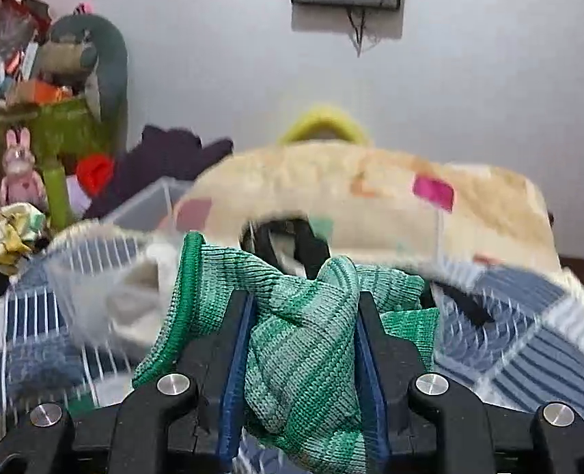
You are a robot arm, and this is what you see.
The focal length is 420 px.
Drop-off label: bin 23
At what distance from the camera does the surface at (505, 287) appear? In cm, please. 31.0 centimeters
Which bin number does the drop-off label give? The label gives bin 23.
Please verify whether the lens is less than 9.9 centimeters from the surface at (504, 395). no
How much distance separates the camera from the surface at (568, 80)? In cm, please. 127.3 centimeters
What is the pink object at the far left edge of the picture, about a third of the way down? It looks like a pink stuffed toy with long ears.
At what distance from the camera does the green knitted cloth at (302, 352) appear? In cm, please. 10.8 centimeters
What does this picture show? A black gripper holds a bunched green cloth in front of a clear bin on a bed, with a plain pale wall behind.
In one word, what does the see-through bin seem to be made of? Plastic
